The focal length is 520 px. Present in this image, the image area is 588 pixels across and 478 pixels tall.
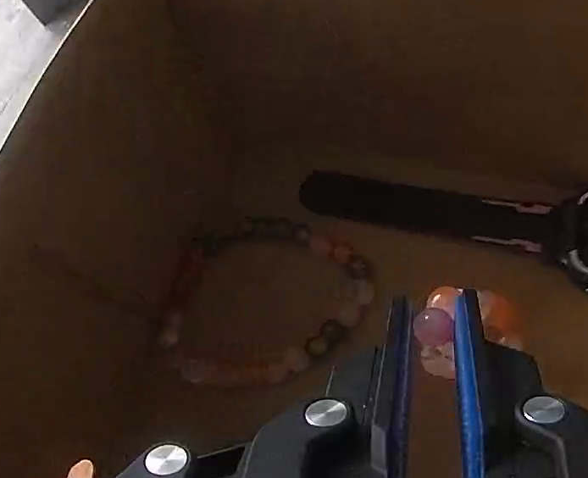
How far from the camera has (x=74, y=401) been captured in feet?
0.634

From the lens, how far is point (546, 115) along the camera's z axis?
0.158m

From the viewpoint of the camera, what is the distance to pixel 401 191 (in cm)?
21.5

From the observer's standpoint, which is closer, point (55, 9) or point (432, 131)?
point (432, 131)

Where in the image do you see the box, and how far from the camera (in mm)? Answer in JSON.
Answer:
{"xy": [520, 31], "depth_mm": 130}

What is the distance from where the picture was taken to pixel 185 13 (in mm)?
190

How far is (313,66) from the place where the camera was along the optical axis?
0.190 metres

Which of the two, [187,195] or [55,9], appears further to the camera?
[55,9]

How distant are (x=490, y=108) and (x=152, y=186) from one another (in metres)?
0.141

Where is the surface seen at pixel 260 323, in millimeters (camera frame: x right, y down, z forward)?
(-15, 36, 220)

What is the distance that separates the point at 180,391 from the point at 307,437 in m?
0.159

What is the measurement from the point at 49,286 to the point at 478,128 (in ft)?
0.561

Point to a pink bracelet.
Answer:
[444,314]

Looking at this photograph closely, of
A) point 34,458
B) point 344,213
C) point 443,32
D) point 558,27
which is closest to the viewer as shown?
point 558,27

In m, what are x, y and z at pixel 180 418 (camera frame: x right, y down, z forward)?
(-0.053, 0.079, 0.217)

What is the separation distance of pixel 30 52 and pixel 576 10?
1518 millimetres

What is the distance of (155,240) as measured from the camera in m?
0.225

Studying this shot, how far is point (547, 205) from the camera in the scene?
189mm

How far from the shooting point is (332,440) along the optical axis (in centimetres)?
7.7
